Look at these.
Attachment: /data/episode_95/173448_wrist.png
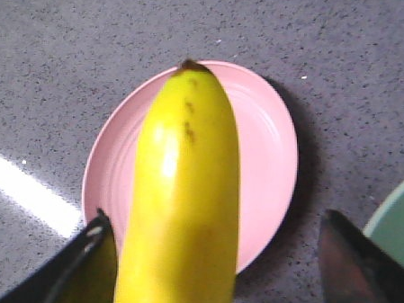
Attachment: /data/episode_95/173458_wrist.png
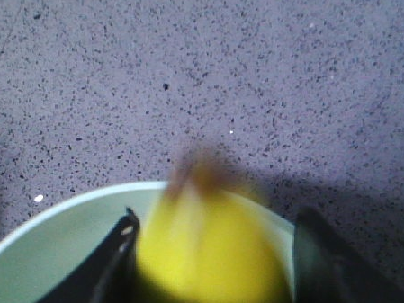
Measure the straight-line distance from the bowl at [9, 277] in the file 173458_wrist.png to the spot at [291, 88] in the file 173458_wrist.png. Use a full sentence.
A string stretched from the bowl at [9, 277] in the file 173458_wrist.png to the spot at [291, 88] in the file 173458_wrist.png would measure 18.6 centimetres.

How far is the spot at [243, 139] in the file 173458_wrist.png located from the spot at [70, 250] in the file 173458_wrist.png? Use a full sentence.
In the real scene, the spot at [243, 139] in the file 173458_wrist.png and the spot at [70, 250] in the file 173458_wrist.png are separated by 11.9 centimetres, point to point.

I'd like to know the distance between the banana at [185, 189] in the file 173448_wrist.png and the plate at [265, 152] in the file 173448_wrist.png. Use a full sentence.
From the banana at [185, 189] in the file 173448_wrist.png to the plate at [265, 152] in the file 173448_wrist.png it is 21.8 centimetres.

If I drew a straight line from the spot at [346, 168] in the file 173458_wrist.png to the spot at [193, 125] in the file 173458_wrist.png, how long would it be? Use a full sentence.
From the spot at [346, 168] in the file 173458_wrist.png to the spot at [193, 125] in the file 173458_wrist.png it is 9.7 centimetres.

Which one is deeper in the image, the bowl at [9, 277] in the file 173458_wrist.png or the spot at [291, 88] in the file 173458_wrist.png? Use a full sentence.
Comparing the spot at [291, 88] in the file 173458_wrist.png with the bowl at [9, 277] in the file 173458_wrist.png, the object at greater depth is the spot at [291, 88] in the file 173458_wrist.png.

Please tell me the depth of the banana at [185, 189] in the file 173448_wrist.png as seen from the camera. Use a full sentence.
The camera is separated from the banana at [185, 189] in the file 173448_wrist.png by 13.3 centimetres.

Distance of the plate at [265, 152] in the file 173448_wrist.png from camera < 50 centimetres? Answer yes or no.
yes

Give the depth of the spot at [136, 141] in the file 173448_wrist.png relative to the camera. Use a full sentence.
By my estimate, the spot at [136, 141] in the file 173448_wrist.png is 41.4 centimetres from the camera.

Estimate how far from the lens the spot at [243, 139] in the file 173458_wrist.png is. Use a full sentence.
The camera sees the spot at [243, 139] in the file 173458_wrist.png at a depth of 27.4 centimetres.

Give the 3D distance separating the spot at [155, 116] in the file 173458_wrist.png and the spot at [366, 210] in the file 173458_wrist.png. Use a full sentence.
Measured point to point, the spot at [155, 116] in the file 173458_wrist.png and the spot at [366, 210] in the file 173458_wrist.png are 14.2 centimetres apart.

